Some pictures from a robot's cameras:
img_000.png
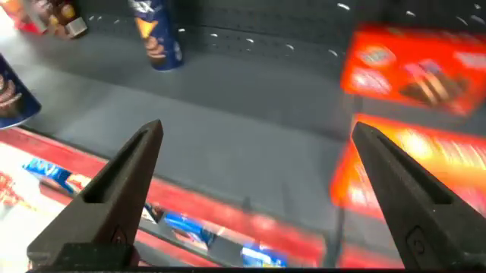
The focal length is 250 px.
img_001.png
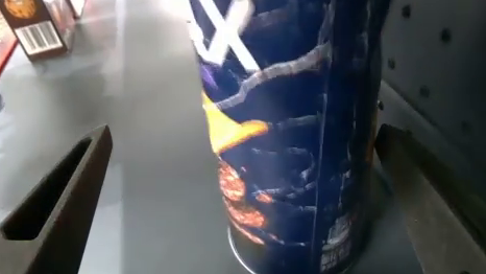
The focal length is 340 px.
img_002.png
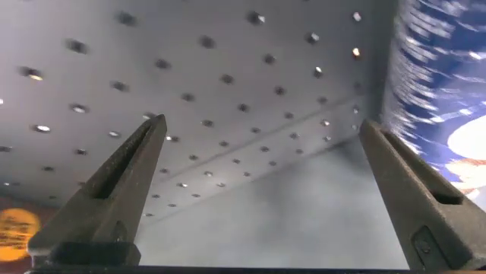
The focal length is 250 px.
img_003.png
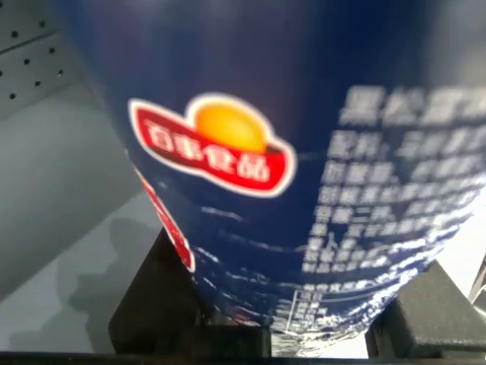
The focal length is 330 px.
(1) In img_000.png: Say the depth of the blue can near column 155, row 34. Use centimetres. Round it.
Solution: 42
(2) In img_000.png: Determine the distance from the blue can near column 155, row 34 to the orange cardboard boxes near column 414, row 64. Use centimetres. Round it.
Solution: 42
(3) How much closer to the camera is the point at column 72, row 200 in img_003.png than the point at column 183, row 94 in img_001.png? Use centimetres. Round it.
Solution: 5
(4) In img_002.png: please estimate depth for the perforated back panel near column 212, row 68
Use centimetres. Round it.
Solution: 13
